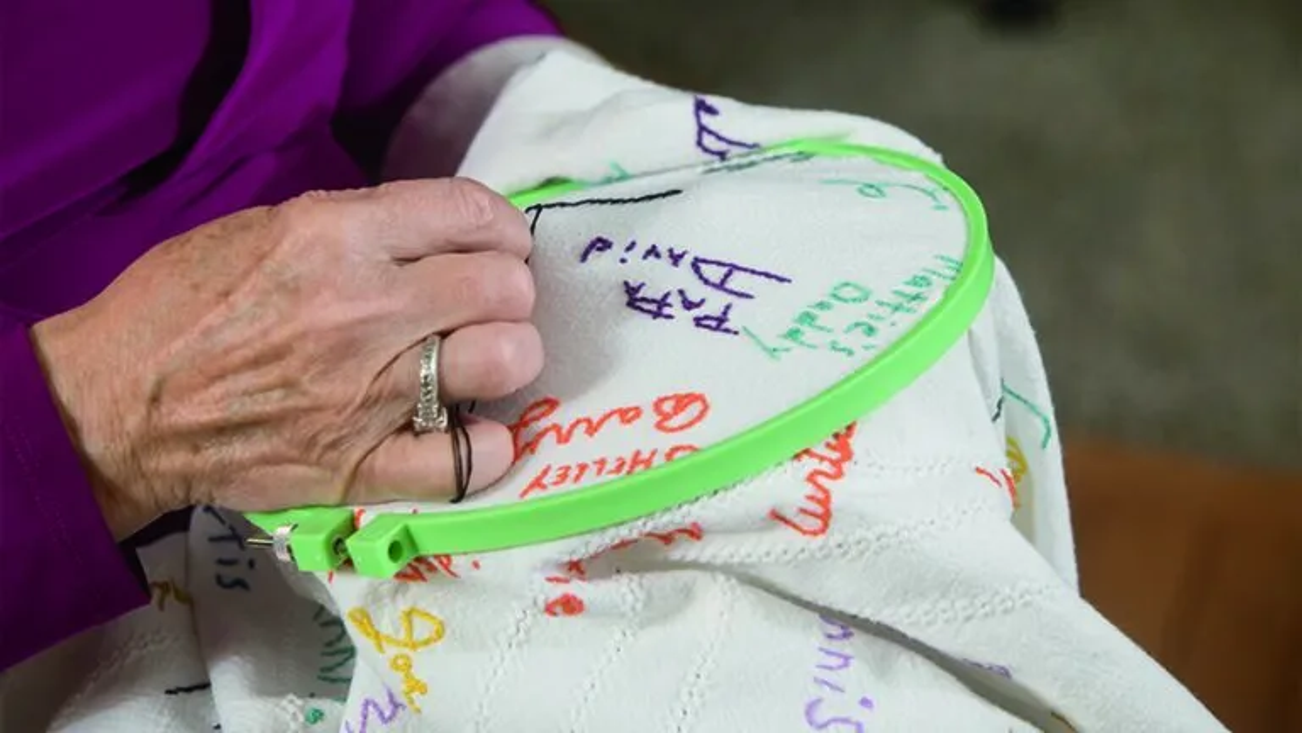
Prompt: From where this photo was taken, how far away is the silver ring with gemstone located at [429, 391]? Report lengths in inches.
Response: 21.6 in from the camera.

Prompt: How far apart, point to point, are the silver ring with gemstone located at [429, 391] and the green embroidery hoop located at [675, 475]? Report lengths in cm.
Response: I get 7.2 cm.

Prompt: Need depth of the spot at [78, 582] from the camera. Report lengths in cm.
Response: 56.5 cm, roughly.

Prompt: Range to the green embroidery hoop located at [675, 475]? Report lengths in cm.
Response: 51.3 cm from the camera.

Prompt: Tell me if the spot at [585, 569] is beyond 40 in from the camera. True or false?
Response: False

